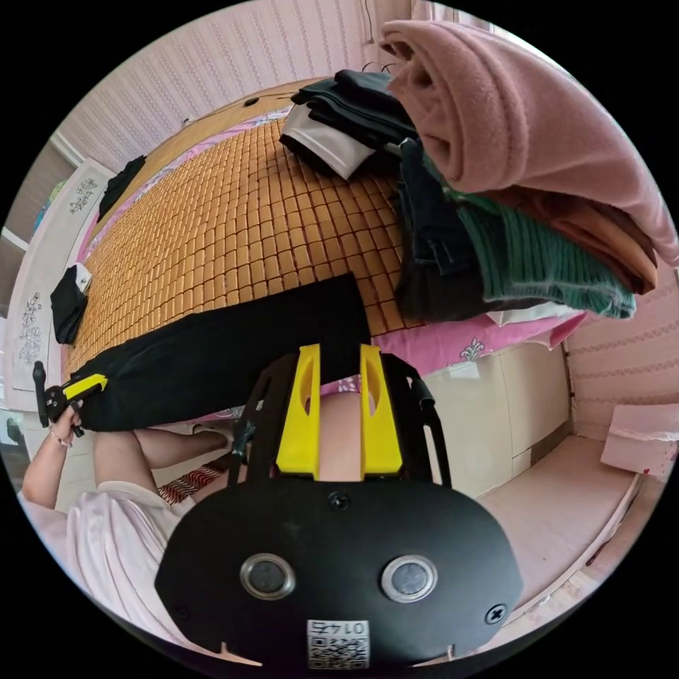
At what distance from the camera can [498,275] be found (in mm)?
127

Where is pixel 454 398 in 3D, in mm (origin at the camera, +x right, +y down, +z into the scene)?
(456, 207, 712)

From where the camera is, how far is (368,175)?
275 millimetres

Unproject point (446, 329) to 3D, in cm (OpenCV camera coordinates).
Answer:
(13.4, -2.2, 23.3)

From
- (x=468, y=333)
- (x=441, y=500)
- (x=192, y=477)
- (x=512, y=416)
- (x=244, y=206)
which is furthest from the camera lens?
(x=512, y=416)

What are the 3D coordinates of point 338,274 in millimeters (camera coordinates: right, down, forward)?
(-4, -96, 253)

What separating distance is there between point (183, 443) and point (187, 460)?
0.298ft

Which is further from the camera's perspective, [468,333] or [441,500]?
[468,333]

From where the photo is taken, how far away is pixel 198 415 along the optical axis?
255 millimetres

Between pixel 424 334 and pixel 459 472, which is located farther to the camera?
pixel 459 472

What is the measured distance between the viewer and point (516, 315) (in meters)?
0.21

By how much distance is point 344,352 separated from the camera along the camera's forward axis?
23.7cm

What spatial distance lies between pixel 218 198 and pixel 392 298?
42.7 cm

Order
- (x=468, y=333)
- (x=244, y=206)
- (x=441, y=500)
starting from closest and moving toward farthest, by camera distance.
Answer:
1. (x=441, y=500)
2. (x=468, y=333)
3. (x=244, y=206)

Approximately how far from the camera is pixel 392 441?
6.6cm

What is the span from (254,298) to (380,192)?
267mm

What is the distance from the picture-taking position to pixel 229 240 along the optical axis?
0.921 feet

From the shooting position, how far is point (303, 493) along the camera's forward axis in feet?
0.15

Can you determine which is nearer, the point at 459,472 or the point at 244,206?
the point at 244,206

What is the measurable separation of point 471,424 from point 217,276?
0.95 metres

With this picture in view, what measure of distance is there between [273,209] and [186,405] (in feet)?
1.15

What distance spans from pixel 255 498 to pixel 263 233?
338 millimetres

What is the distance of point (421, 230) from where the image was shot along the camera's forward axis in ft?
0.55
